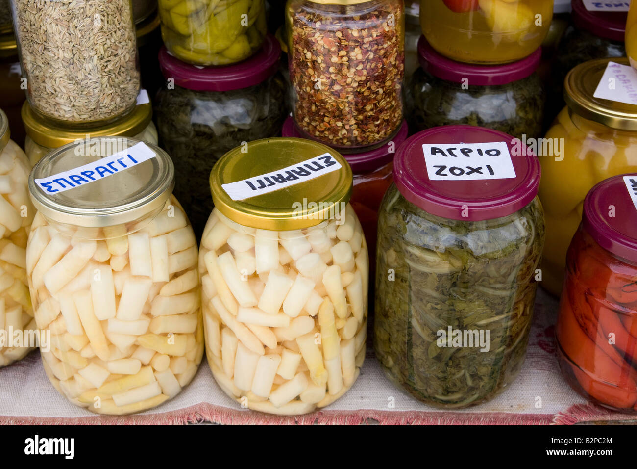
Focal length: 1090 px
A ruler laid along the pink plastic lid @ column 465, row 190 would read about 84 mm.
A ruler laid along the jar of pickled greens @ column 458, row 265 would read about 168 mm.
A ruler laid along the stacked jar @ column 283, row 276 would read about 166 mm.
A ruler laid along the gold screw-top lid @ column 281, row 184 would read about 84 mm.
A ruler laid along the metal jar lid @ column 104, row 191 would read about 86 mm.
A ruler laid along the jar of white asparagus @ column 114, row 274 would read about 167 mm.
